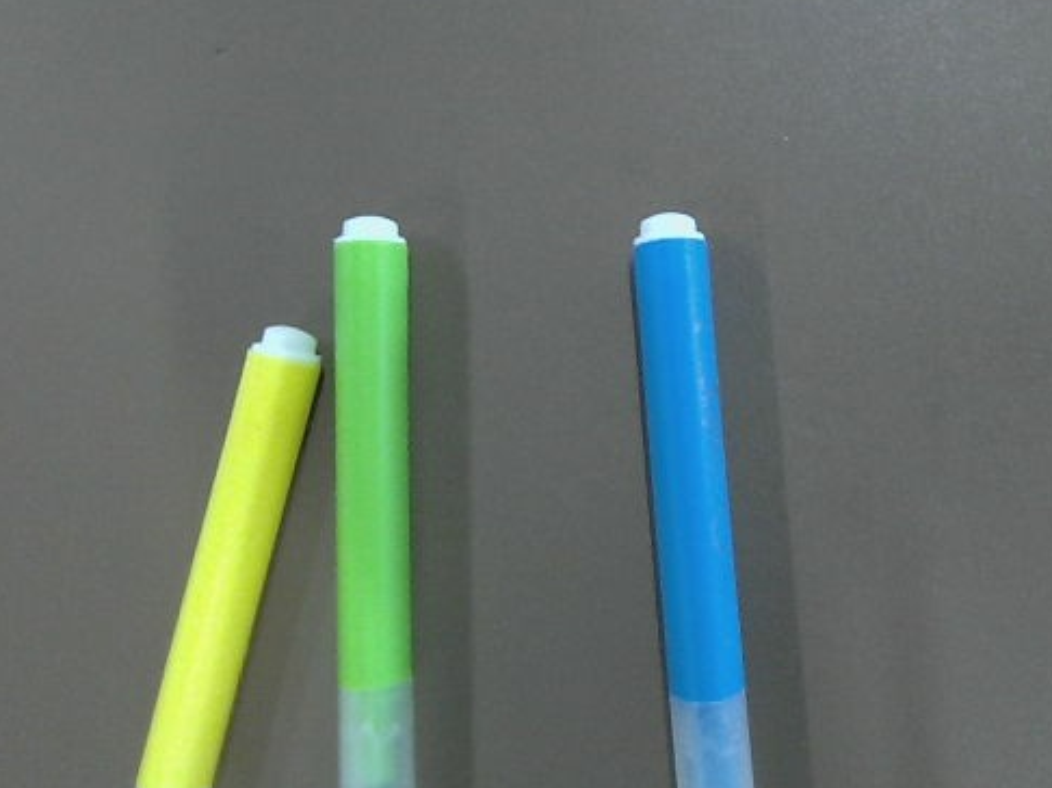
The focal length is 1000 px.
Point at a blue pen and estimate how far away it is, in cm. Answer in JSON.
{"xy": [700, 611], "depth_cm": 19.9}
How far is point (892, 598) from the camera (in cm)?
20.8
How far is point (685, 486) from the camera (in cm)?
20.2
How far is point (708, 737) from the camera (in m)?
0.197
